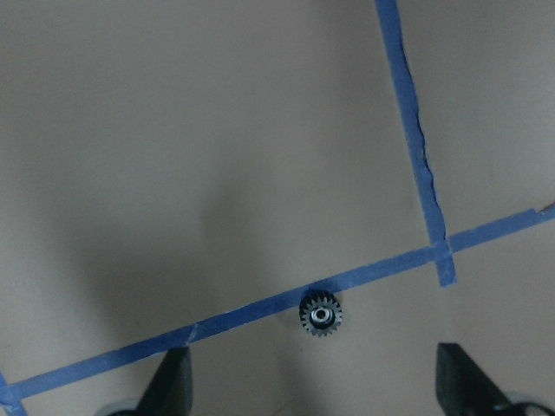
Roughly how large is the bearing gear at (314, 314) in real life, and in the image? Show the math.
True span ≈ 2.2 cm
Edges: (299, 314), (342, 314)
Apparent span = 342 − 299 = 43 px
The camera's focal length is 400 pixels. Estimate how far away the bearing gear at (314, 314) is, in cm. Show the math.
Depth = focal length × true span / apparent span = 400 × 2.2 / 43 = 20.5 cm
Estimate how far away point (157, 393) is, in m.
0.115
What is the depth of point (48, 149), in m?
0.188
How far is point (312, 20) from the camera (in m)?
0.187
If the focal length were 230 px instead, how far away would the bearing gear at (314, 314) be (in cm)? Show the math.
Depth = focal length × true span / apparent span = 230 × 2.2 / 43 = 11.8 cm
